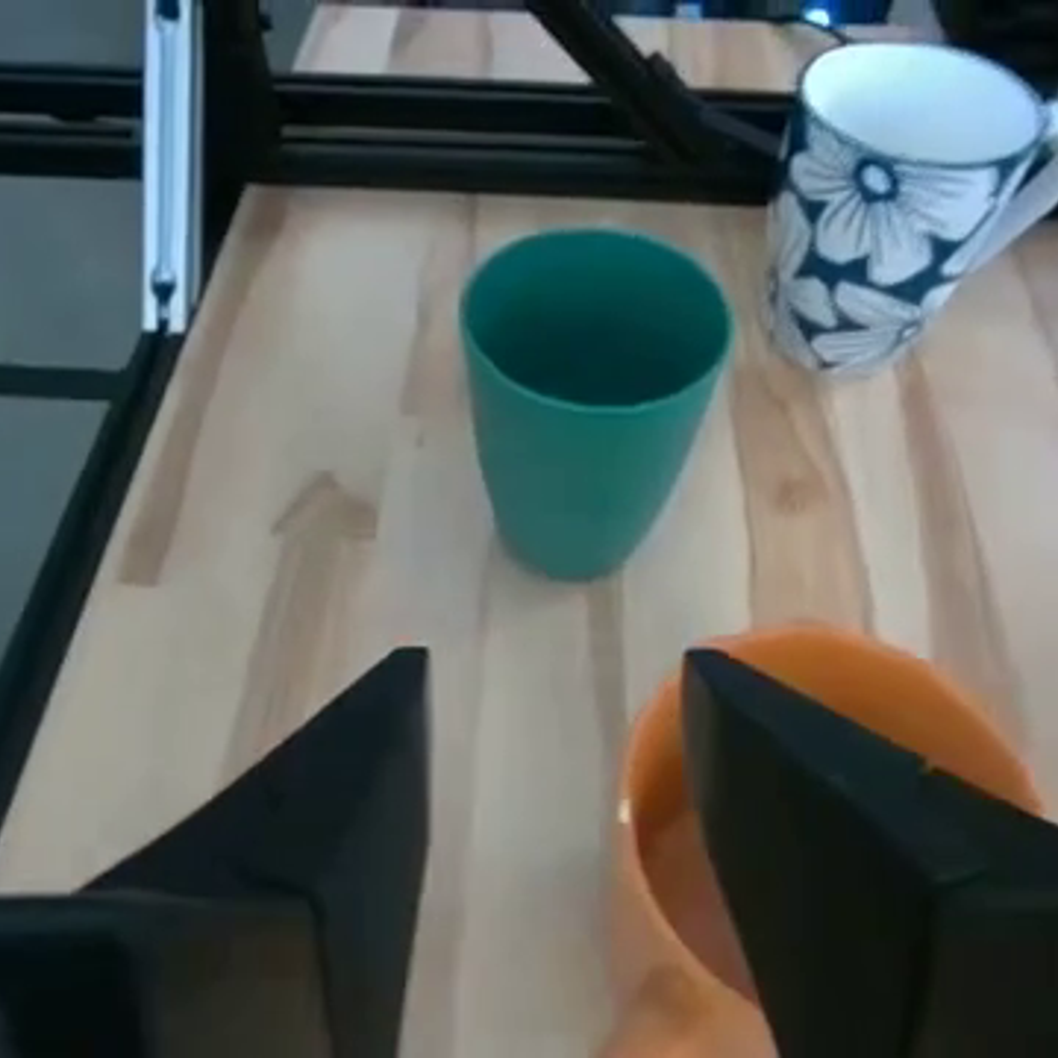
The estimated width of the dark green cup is 2.6 in.
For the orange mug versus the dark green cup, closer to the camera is the orange mug.
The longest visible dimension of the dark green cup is 4.5 in.
